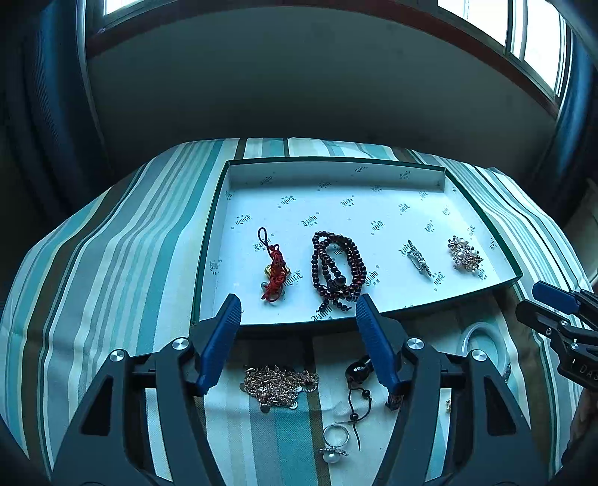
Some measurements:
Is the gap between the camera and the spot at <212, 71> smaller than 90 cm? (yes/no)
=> Yes.
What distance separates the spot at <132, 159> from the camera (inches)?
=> 24 in.
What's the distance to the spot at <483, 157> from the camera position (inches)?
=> 27 in.
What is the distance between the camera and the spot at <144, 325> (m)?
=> 0.16 m.
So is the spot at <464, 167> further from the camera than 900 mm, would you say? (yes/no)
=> No.
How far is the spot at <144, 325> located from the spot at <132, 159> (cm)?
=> 73 cm.
